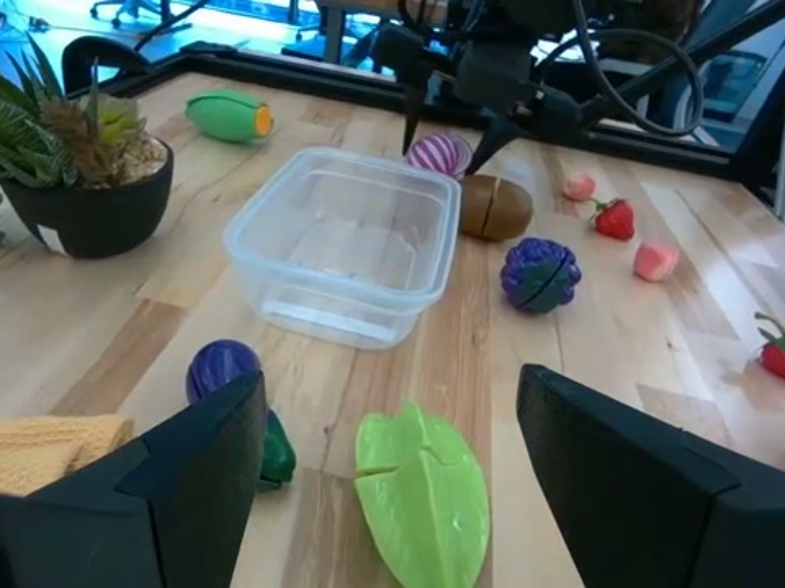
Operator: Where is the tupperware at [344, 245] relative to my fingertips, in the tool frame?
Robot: Left: 0.8 centimeters; down: 4.1 centimeters; forward: 28.7 centimeters.
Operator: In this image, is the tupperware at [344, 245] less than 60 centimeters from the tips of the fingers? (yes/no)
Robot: Yes.
